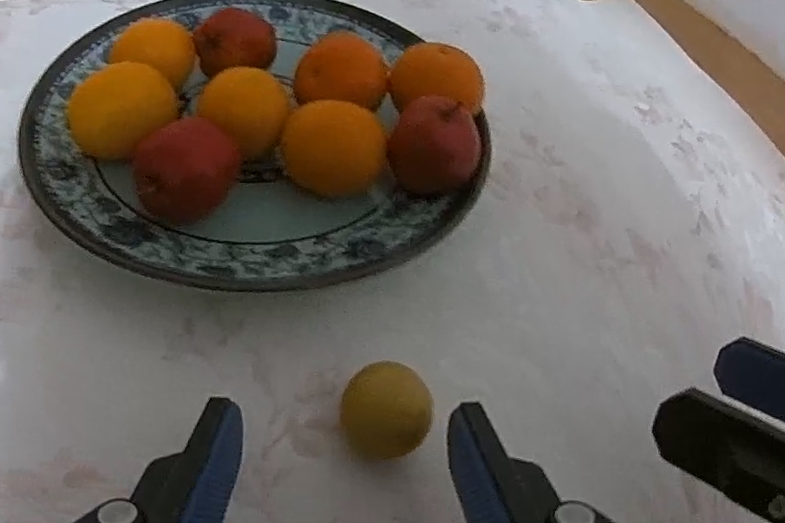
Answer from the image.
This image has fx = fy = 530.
Question: Which of the image's two halves, right or left, should you print if you want the part of the fruit plate near [273, 237] out of the print?
Answer: right

Question: Suppose a toy car drives from the fruit plate near [273, 237] straight to the photo's left side. Does it have to cross the middle of the photo?
Answer: no

